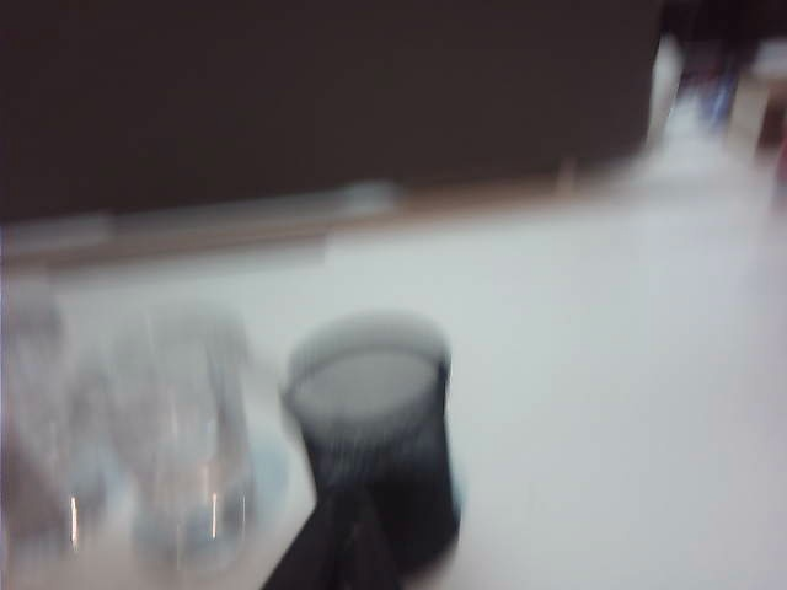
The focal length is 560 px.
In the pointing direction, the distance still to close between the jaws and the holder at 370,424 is 13.6 cm.
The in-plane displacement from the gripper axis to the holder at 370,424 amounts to 0.8 cm to the left and 11.5 cm down.
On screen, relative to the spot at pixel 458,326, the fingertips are lower.
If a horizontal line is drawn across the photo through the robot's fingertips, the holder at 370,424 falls above it.
